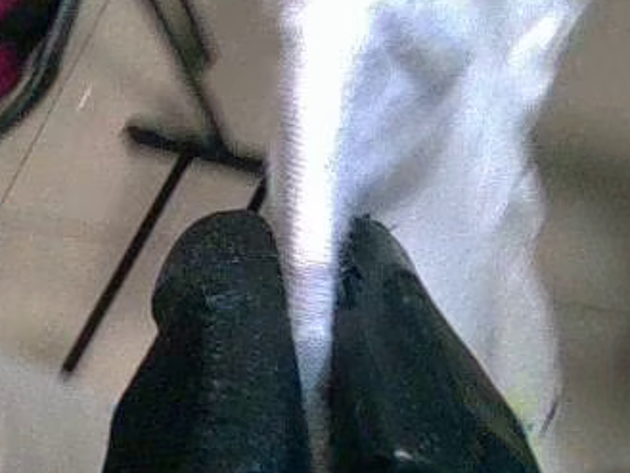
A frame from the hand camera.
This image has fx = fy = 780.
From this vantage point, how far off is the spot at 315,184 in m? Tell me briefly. Approximately 0.075 metres.
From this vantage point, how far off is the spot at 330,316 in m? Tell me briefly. Approximately 0.074 metres.
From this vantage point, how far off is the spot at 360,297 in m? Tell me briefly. Approximately 0.071 metres.
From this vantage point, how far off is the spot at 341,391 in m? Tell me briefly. Approximately 0.067 metres.
